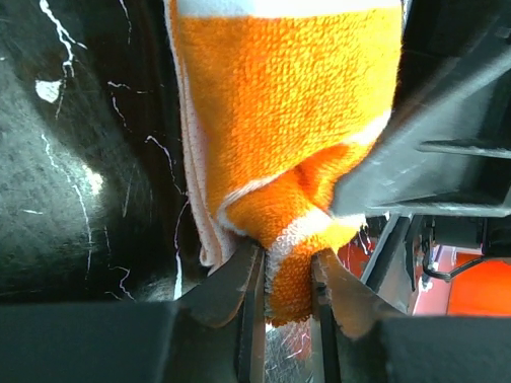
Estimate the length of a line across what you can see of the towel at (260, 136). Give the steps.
Real size ≈ 6.0 cm
Opposite edges: (184, 136), (377, 136)
Apparent size = 377 − 184 = 193 px
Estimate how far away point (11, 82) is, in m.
0.09
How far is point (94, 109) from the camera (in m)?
0.11
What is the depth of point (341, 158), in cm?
11.8
